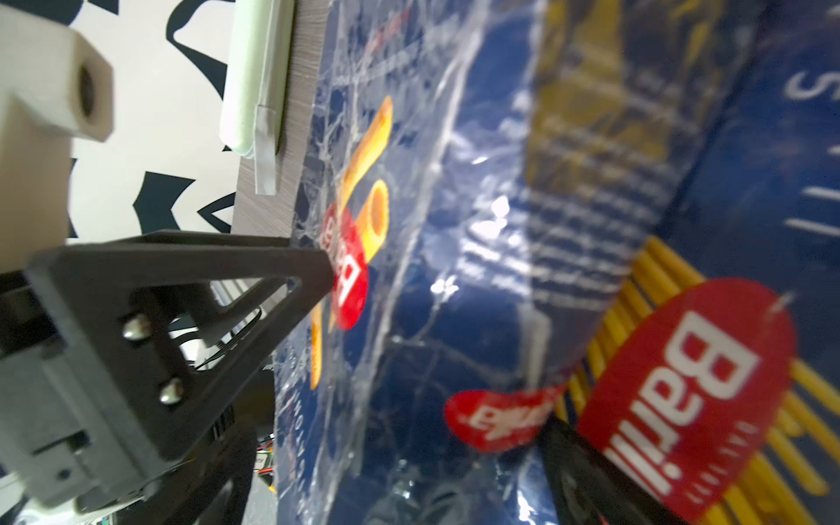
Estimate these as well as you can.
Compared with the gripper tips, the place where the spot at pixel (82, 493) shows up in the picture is lower.
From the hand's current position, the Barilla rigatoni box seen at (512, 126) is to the right.
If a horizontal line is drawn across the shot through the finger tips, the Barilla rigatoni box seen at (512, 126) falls above it.
